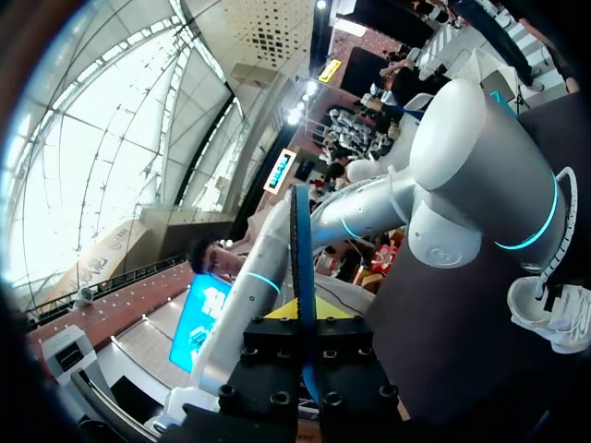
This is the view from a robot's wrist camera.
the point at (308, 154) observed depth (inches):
279.9
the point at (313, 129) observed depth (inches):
255.6
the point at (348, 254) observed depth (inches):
101.4
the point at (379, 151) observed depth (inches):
164.5
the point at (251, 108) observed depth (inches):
212.3
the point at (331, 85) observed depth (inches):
194.2
